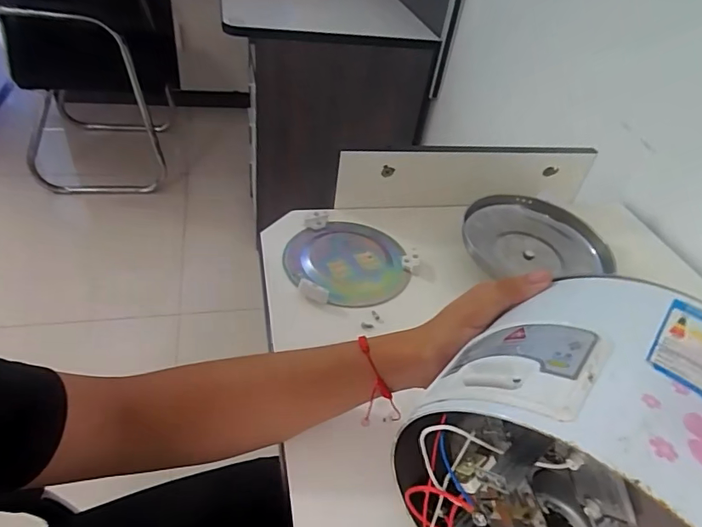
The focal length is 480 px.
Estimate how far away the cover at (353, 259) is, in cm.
58.8
